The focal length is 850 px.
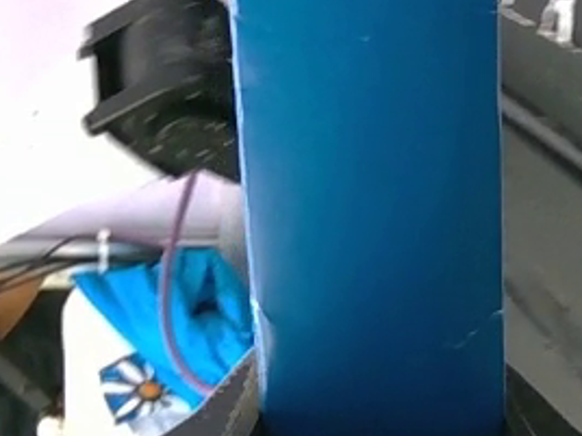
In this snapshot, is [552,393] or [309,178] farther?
[552,393]

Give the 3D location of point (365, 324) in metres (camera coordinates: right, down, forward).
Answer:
(0.010, 0.014, 0.107)

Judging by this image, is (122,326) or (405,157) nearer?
(405,157)

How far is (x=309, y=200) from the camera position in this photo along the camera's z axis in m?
0.106

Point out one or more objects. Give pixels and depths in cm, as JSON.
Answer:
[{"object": "blue box", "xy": [368, 133], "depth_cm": 10.5}]

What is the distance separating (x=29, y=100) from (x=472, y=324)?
1.300 feet

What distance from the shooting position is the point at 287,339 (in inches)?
4.26

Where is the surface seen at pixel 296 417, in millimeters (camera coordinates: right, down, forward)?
(1, 26, 110)

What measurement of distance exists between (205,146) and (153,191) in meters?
0.381

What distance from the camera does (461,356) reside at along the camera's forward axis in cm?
10.7

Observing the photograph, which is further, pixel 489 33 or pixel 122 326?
pixel 122 326

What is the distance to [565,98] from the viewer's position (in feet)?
1.085

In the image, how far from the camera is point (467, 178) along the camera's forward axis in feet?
0.342

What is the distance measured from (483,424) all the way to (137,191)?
712 mm

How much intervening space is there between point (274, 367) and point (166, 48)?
32.8 cm

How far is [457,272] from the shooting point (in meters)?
0.105

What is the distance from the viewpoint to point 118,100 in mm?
417

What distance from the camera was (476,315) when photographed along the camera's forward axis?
0.347ft
